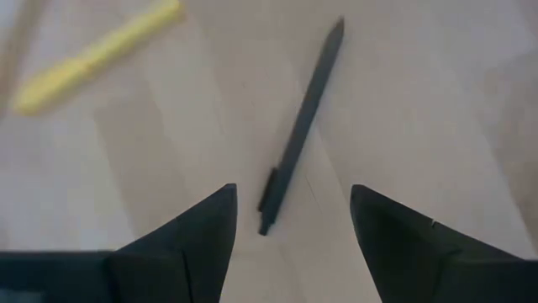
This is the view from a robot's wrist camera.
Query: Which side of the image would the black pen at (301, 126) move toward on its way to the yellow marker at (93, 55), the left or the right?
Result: Left
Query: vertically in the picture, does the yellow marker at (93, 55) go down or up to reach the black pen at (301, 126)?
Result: Down
